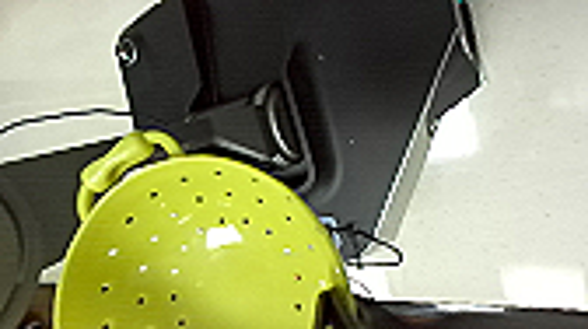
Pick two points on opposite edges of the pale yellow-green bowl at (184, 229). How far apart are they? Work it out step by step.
Actual size ≈ 11.0 cm
Edges: (78, 229), (327, 229)
Apparent size = 327 - 78 = 249 px
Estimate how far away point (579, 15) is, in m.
0.55
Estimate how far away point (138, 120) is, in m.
0.69
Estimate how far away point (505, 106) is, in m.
0.63
